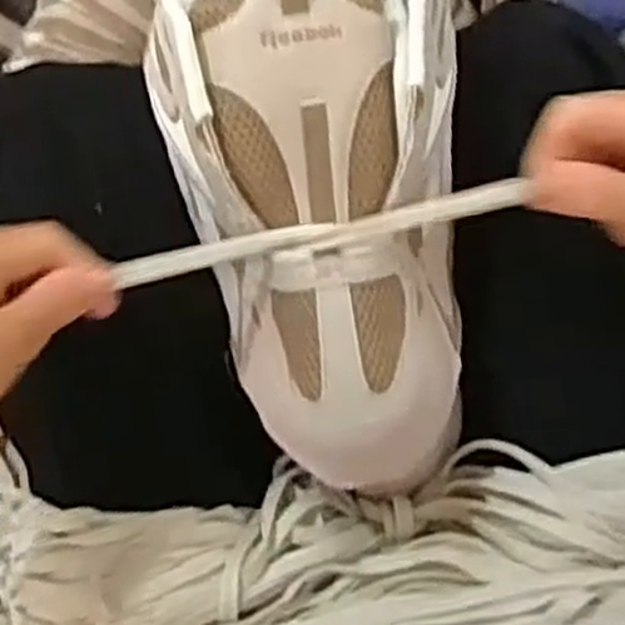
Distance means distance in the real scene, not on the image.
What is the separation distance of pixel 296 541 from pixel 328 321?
4.32 inches

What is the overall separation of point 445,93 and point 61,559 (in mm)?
266

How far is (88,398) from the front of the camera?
0.633 meters

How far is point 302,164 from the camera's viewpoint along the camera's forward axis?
1.283 feet

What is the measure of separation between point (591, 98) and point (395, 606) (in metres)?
0.229

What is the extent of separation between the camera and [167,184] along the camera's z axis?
0.442m

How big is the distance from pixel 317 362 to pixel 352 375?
0.050 ft

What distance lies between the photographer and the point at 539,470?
44.5 centimetres

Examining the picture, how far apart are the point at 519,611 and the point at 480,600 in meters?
0.017

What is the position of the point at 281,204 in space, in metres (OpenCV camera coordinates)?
(-0.013, -0.045, 0.394)

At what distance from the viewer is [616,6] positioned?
2.669 feet

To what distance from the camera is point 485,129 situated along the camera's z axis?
1.542ft

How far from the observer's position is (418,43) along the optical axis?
37.6cm

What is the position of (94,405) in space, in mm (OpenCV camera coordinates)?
(-140, 57, 637)

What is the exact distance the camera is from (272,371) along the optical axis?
42.0 centimetres

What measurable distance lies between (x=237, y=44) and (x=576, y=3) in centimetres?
54.1

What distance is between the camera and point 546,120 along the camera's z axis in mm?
372

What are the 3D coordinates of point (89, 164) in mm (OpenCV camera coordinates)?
(-100, -67, 428)
